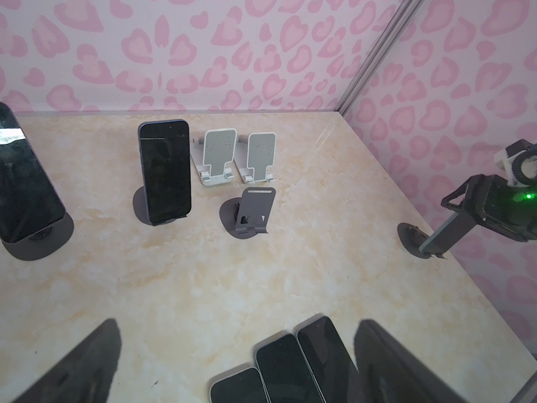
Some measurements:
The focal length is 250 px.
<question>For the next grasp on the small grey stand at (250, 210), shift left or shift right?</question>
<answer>Right.</answer>
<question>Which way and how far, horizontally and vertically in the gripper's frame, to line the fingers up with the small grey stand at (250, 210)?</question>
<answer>Right 27 mm; down 131 mm.</answer>
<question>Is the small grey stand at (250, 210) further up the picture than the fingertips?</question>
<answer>Yes.</answer>
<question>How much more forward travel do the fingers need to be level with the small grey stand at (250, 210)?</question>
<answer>Around 302 mm.</answer>
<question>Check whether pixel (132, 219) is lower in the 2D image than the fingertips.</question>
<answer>No.</answer>
